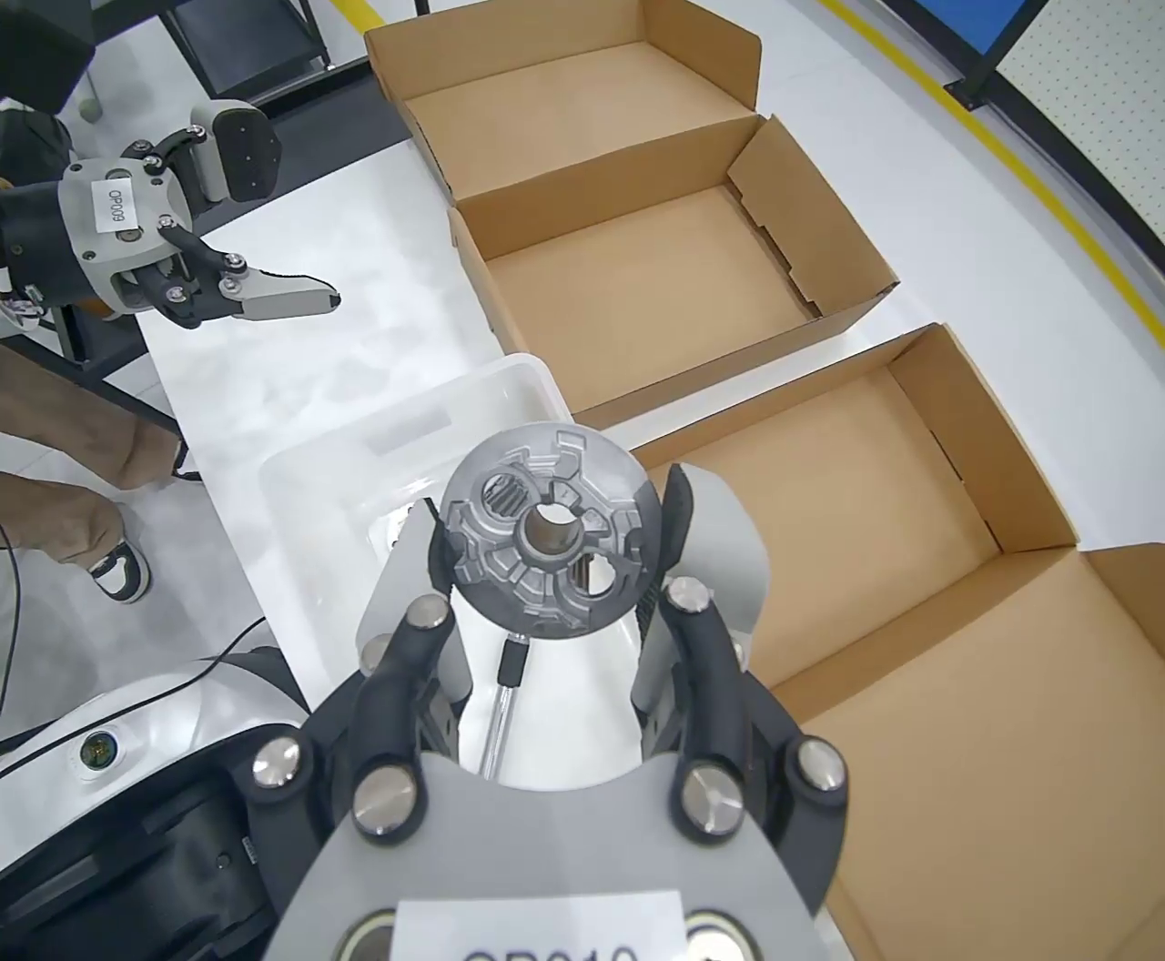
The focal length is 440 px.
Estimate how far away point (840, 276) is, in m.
0.39
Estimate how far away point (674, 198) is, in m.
0.45
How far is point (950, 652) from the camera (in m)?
0.30
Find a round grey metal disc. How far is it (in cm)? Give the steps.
Position in the image: (548, 533)
Edge pixels: (532, 423), (577, 636)
Size in the image = √((577 - 532)² + (636 - 423)²) = 218 px
True size ≈ 5.6 cm
Depth = focal length · true size / size in the image = 440 · 5.6 / 218 = 11.3 cm
